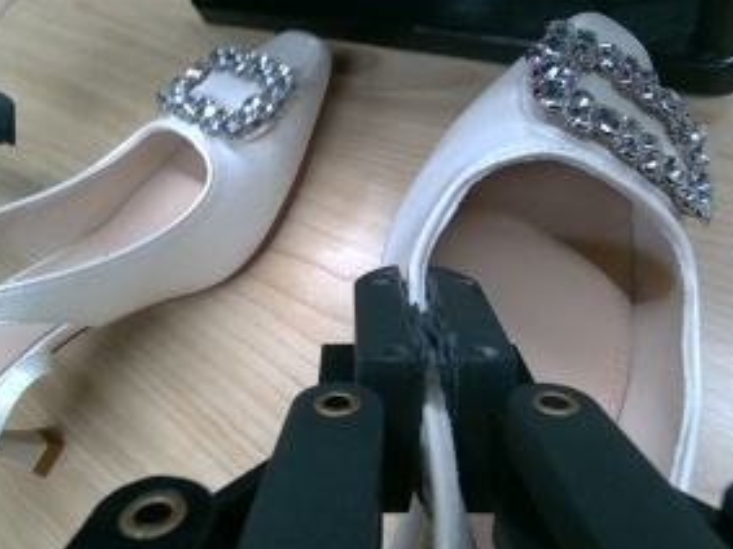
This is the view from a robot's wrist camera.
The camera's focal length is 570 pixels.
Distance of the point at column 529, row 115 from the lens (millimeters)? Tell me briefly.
From the viewpoint of this photo, the point at column 529, row 115 is 120 mm away.

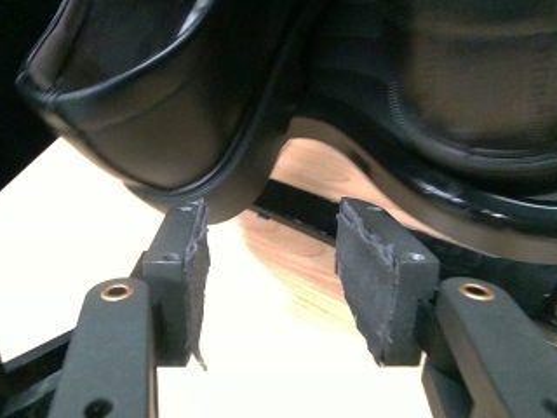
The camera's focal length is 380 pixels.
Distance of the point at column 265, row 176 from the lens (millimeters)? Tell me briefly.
From the viewpoint of this photo, the point at column 265, row 176 is 194 mm away.

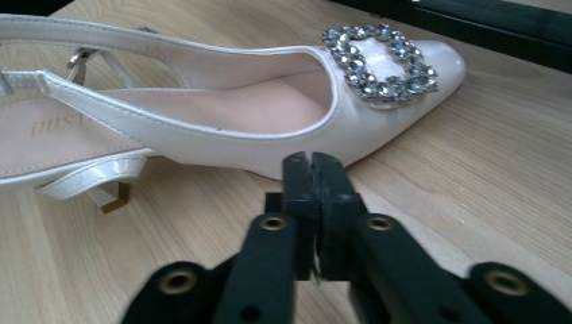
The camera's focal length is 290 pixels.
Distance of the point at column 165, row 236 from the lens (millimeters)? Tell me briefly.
From the viewpoint of this photo, the point at column 165, row 236 is 157 mm away.

